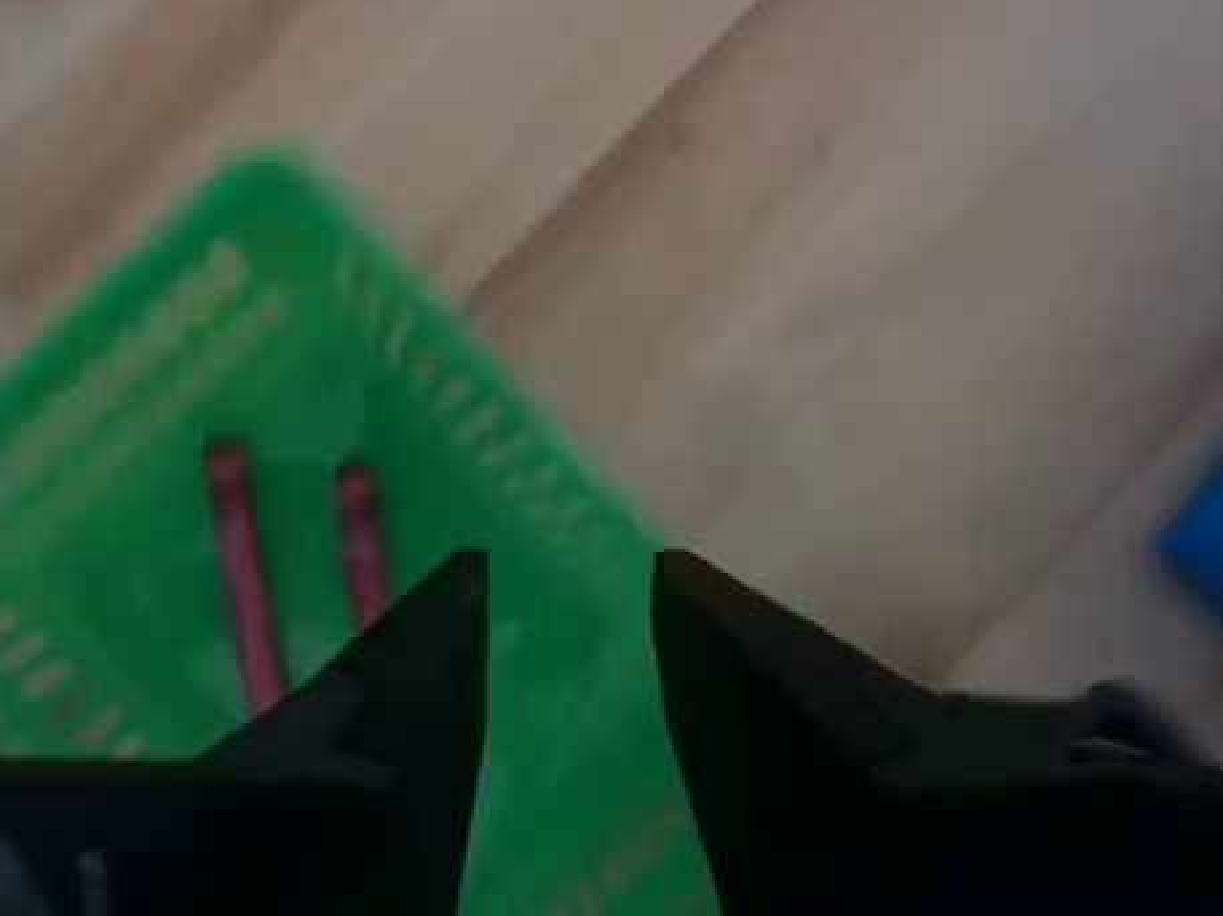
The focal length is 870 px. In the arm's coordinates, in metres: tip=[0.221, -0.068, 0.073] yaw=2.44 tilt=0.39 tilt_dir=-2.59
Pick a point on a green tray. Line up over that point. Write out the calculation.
Green tray: pixel (41, 531)
Where the gripper would land: (499, 538)
Offset right in the image: about -0.097 m
Offset up in the image: about 0.003 m
Image right, in the arm's axes = (cos(yaw), sin(yaw)) = (cos(2.44), sin(2.44)) = (-0.764, 0.645)
Image up, in the arm's axes = (-sin(yaw), cos(yaw)) = (-0.645, -0.764)
Move = offset right * image right + offset up * image up = -0.097 * (-0.764, 0.645) + 0.003 * (-0.645, -0.764) = (0.072, -0.065) m
New position = tip + move = (0.221, -0.068) + (0.072, -0.065) = (0.293, -0.133) m
Distance to move = sqrt(0.072^2 + (-0.065)^2) = 0.097 m
Lined up already (within 0.02 m)? 0.097 >= 0.02, so no
